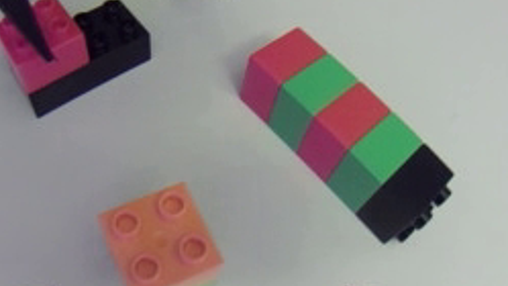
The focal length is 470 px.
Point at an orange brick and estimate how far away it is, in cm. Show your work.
Pixel: (162, 244)
Edge pixels: (117, 265), (206, 226)
Span in the image = sqrt((206 - 117)**2 + (265 - 226)**2) = 97 px
Physical span ~ 3.1 cm
Distance from the camera = focal length * physical span / span in the image = 470 * 3.1 / 97 = 15.0 cm
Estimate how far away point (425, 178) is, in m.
0.171
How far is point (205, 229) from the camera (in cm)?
14.7
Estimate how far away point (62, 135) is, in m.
0.202
